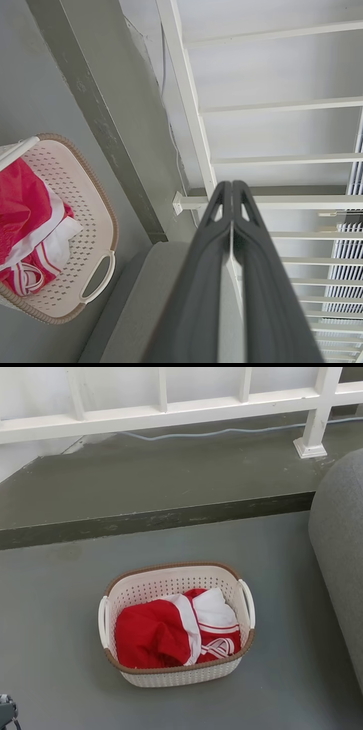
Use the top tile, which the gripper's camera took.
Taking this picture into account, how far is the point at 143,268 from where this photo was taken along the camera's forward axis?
2.387 feet

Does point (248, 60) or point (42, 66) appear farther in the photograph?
point (248, 60)

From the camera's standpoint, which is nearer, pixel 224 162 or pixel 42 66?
pixel 42 66

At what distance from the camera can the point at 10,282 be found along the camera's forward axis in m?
0.475

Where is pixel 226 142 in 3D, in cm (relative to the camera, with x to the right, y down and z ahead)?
(19.8, -17.1, 109.7)

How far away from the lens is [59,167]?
497 millimetres

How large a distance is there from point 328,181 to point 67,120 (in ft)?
3.391

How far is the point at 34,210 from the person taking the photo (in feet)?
1.533

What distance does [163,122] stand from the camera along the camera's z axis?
98.8cm

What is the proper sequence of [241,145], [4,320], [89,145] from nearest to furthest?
[4,320]
[89,145]
[241,145]

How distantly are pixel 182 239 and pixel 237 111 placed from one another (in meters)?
0.629

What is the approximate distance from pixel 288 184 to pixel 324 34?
25.15 inches

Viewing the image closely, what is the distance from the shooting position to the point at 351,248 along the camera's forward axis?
3.380 ft

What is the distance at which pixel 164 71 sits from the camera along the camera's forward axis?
0.918 meters

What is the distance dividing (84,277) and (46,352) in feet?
0.650

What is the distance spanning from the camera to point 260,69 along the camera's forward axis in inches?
33.66

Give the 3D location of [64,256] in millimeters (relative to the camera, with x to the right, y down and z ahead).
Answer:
(-233, 151, 553)

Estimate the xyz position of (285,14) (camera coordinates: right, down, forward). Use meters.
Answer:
(0.310, -0.506, 0.706)

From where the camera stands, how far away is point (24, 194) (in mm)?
454

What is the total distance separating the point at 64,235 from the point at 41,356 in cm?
24.7

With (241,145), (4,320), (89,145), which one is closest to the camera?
(4,320)

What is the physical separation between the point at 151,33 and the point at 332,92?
2.164 ft

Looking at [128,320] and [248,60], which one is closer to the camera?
[128,320]
